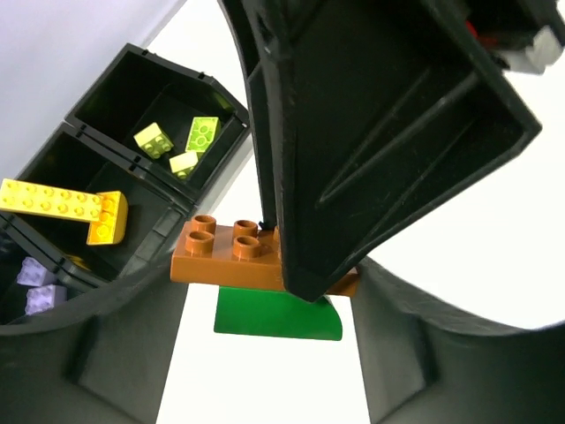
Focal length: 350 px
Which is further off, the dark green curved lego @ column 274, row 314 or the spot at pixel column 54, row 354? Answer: dark green curved lego @ column 274, row 314
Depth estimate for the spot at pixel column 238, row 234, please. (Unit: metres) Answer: 0.128
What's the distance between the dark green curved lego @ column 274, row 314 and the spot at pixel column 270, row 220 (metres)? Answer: 0.035
